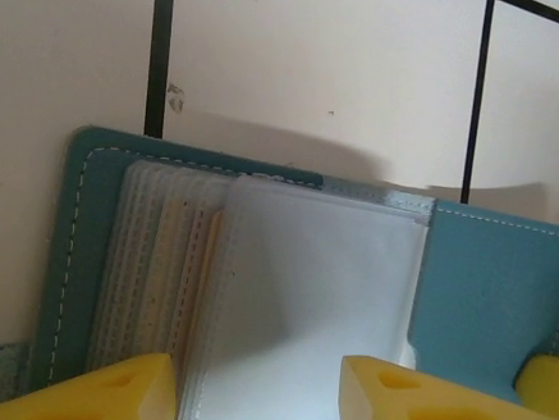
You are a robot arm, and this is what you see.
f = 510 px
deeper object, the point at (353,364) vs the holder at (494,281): holder at (494,281)
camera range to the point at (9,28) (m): 0.082
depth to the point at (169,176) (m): 0.091
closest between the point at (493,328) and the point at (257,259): point at (257,259)
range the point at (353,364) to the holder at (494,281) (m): 0.082
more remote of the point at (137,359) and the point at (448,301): point at (448,301)
